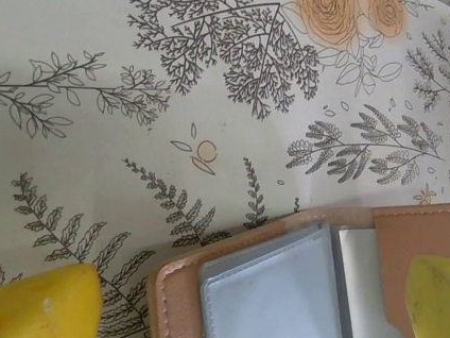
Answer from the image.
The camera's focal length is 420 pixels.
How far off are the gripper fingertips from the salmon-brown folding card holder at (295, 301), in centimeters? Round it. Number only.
5
